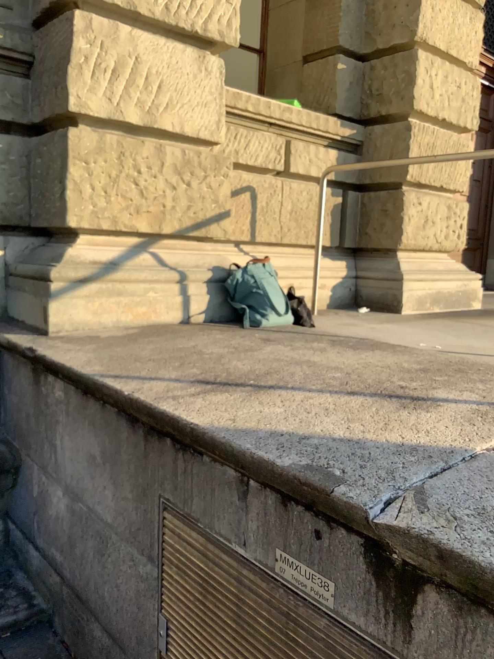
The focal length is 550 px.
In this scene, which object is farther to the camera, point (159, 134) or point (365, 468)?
point (159, 134)

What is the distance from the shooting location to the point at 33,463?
2615mm

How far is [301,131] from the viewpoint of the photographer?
4.02m

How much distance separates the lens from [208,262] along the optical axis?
3.09 meters

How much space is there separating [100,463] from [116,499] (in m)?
0.15

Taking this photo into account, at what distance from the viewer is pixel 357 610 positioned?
1130 mm

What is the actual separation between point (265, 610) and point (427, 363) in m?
1.06

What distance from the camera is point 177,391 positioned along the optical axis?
1.59 metres

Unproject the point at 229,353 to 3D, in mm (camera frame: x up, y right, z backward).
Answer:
(-114, -64, -2070)

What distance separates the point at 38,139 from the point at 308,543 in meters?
2.30

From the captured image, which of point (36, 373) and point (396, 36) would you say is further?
point (396, 36)

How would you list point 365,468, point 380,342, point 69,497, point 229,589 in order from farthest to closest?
point 380,342 > point 69,497 > point 229,589 > point 365,468

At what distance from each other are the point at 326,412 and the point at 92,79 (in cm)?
194

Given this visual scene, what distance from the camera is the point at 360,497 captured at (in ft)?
3.16

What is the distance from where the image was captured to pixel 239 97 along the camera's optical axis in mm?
3615

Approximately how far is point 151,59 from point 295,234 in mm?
1758

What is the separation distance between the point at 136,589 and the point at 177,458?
603 mm

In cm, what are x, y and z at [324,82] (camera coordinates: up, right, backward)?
(191, 62, -438)

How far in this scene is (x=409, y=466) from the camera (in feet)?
3.56

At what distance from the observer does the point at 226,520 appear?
57.7 inches

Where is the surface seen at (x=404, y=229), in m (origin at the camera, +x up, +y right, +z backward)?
(0.73, 1.23, -4.29)

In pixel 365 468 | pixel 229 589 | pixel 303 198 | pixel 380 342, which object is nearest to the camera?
pixel 365 468
